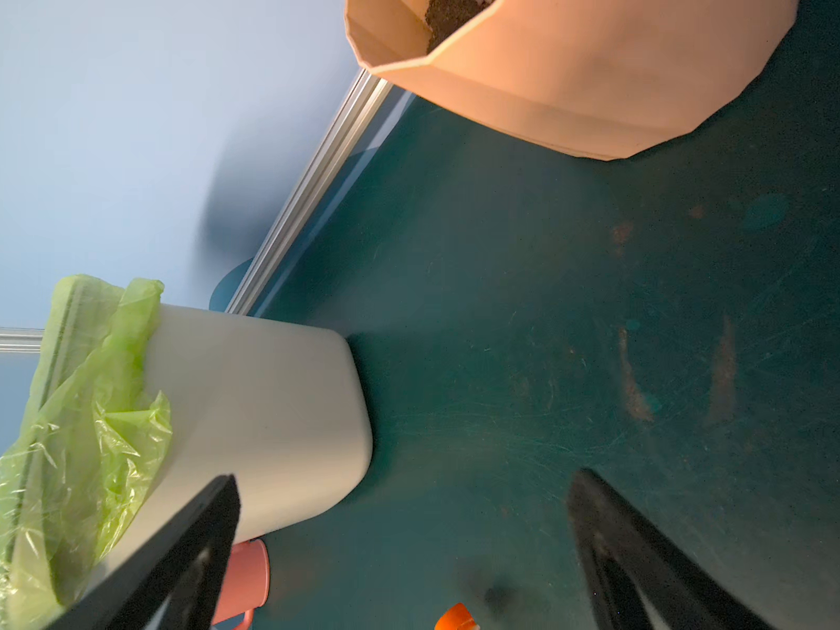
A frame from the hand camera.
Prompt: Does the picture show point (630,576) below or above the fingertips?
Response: below

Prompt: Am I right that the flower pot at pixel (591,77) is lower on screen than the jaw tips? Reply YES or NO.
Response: NO

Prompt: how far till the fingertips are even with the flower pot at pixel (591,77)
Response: roughly 11.0 cm

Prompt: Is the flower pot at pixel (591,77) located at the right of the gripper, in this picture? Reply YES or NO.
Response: YES

